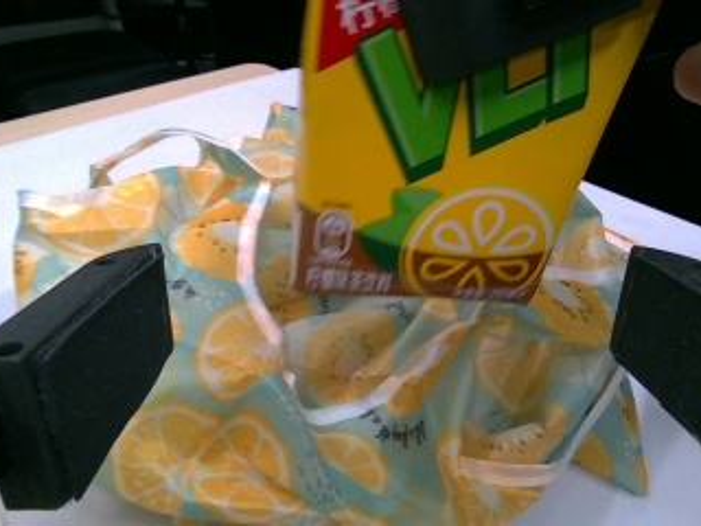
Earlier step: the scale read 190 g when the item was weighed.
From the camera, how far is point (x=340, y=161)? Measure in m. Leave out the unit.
0.100
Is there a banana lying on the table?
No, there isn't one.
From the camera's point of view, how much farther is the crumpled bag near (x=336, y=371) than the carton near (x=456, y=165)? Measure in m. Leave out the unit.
0.084
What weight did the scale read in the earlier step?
The scale read 190 g.
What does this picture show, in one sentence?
A yellow lemon tea drink carton is held above a crumpled fruit-patterned bag on a white table, with black gripper jaws at the left and right edges.
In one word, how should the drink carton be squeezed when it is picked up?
Gently
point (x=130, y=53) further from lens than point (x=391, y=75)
Yep
